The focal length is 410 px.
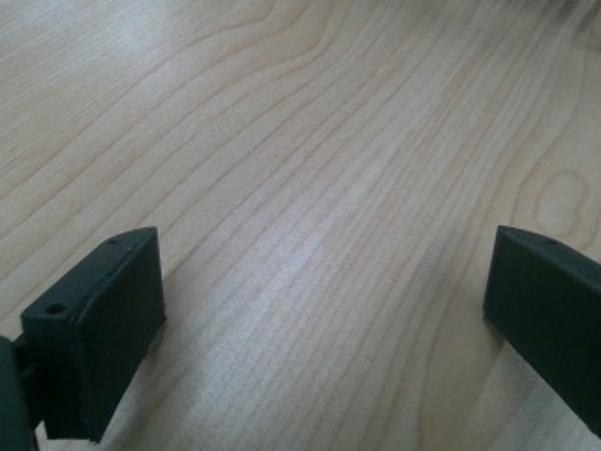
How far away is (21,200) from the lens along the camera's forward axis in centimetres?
11.4

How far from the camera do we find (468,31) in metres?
0.156

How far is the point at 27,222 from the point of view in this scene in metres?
0.110

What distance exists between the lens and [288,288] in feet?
0.344

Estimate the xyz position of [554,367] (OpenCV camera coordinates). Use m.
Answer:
(0.045, 0.025, 0.074)

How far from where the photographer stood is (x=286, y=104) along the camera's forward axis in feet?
0.442

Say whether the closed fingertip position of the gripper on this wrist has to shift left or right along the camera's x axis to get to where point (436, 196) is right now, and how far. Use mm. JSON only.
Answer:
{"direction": "right", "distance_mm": 35}

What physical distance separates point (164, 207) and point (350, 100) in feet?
0.229

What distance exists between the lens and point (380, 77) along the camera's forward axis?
142 millimetres

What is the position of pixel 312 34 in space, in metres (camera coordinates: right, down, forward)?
(0.004, -0.071, 0.152)

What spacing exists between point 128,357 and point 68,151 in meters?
0.080

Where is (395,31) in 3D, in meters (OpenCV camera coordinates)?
(0.035, -0.073, 0.154)

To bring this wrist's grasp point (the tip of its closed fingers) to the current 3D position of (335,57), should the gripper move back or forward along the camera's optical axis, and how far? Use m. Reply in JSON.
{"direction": "forward", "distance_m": 0.032}

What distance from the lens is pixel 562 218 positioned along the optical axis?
0.118 meters

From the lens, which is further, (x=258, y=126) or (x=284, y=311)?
(x=258, y=126)

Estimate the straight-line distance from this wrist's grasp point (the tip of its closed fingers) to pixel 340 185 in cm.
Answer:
2.2

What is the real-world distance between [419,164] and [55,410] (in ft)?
0.356

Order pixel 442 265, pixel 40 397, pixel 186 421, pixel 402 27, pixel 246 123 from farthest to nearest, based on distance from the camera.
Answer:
pixel 402 27 → pixel 246 123 → pixel 442 265 → pixel 186 421 → pixel 40 397

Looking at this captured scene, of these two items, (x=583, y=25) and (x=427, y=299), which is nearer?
(x=427, y=299)

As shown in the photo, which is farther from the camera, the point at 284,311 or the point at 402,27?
the point at 402,27

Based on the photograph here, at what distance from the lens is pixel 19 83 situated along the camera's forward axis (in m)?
0.136

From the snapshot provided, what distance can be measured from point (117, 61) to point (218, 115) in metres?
0.047

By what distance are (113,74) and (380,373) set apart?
12.9cm

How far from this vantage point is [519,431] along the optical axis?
9.2 cm

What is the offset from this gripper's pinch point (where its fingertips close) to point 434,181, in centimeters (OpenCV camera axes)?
(3.6, -2.0, 0.9)

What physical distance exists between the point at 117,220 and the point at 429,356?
0.089 m

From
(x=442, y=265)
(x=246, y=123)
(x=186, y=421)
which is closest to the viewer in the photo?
(x=186, y=421)
